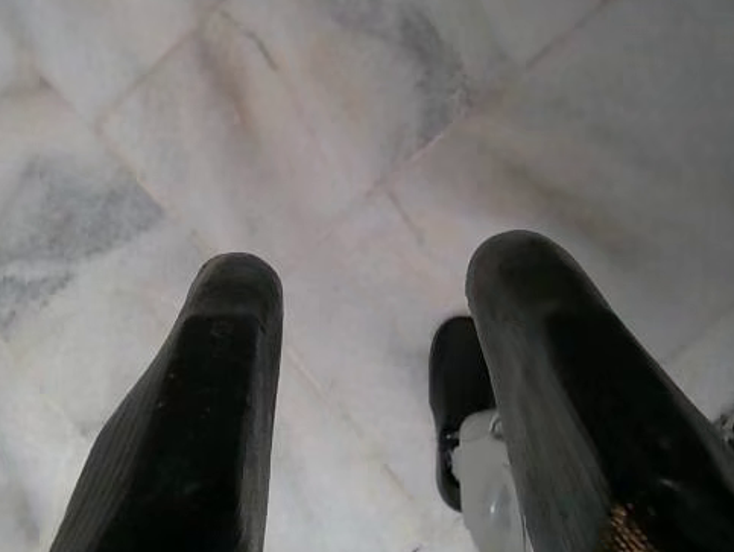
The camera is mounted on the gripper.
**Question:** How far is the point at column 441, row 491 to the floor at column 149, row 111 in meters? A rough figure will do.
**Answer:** 0.50 meters

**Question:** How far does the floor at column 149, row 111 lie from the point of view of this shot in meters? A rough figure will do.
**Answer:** 0.69 meters

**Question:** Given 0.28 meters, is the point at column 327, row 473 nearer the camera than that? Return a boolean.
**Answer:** False

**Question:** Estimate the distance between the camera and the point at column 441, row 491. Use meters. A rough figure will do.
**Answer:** 0.61 meters

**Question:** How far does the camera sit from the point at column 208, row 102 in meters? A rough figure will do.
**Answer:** 0.68 meters

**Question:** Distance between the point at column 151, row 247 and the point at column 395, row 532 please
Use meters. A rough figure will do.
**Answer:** 0.40 meters

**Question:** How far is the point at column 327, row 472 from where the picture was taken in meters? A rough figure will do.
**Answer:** 0.68 meters

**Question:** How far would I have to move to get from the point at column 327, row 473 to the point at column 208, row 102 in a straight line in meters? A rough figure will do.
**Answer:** 0.42 meters

